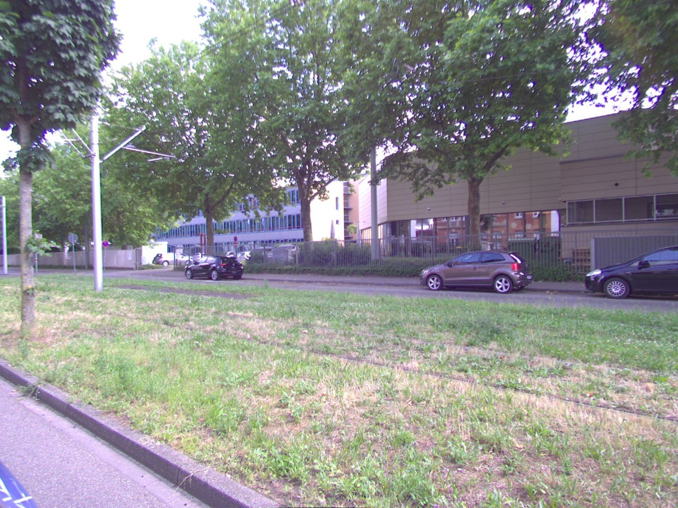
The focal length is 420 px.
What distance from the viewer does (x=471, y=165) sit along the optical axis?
620 inches

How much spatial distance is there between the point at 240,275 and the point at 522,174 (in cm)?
1751

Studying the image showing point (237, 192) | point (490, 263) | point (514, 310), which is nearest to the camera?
point (514, 310)

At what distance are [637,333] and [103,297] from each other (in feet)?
47.9

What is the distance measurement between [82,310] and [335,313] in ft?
22.0

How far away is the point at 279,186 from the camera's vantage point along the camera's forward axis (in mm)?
30031

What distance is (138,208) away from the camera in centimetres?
4089

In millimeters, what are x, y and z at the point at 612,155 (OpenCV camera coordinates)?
(11830, -4126, 18733)

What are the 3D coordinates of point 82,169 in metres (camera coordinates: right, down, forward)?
(-23.67, -7.55, 38.12)

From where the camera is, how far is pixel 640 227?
1823 cm

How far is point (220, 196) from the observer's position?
121ft

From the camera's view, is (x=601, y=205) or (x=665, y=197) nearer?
(x=665, y=197)

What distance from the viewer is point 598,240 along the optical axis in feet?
54.3

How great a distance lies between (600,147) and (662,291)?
1389 cm

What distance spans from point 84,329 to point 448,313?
7260 millimetres

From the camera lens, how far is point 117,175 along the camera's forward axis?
102ft

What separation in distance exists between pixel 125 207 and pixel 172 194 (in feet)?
32.3

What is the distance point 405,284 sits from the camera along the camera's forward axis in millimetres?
18816

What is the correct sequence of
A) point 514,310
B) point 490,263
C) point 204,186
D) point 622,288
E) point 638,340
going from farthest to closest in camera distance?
point 204,186
point 490,263
point 622,288
point 514,310
point 638,340

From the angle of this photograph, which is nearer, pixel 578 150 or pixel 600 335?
pixel 600 335

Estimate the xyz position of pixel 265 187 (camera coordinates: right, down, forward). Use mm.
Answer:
(-5285, -4603, 29983)

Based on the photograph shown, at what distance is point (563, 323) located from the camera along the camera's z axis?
7.60 metres

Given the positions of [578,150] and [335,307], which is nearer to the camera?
[335,307]
